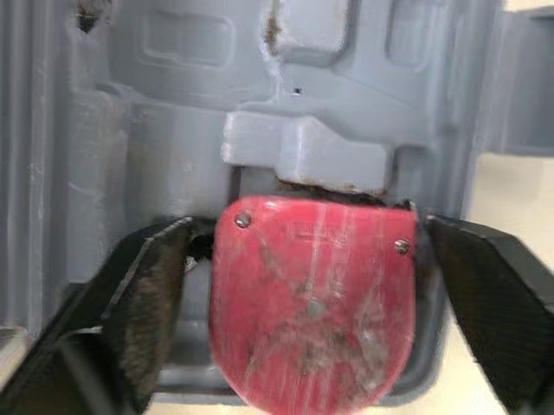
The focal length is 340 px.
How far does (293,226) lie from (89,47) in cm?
7.0

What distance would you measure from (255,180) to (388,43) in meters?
0.059

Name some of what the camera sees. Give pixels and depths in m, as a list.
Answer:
- tape measure (312, 302): 0.086 m

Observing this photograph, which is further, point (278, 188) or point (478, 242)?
point (278, 188)

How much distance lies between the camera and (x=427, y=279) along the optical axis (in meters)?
0.104

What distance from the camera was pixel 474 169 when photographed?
9.7 centimetres

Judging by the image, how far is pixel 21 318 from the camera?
8.8 cm

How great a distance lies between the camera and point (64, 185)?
8.7cm

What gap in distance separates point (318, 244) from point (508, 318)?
1.69 inches

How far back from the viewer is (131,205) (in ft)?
0.318

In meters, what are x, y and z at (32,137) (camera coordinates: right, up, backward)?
(-0.060, 0.017, -0.082)

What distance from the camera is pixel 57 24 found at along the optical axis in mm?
80

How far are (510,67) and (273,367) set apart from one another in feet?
0.329

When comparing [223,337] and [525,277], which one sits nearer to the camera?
[525,277]

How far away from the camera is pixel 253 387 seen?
0.084m

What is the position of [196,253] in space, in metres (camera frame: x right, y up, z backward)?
(-0.025, -0.014, -0.101)

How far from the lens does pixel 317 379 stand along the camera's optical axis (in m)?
0.084
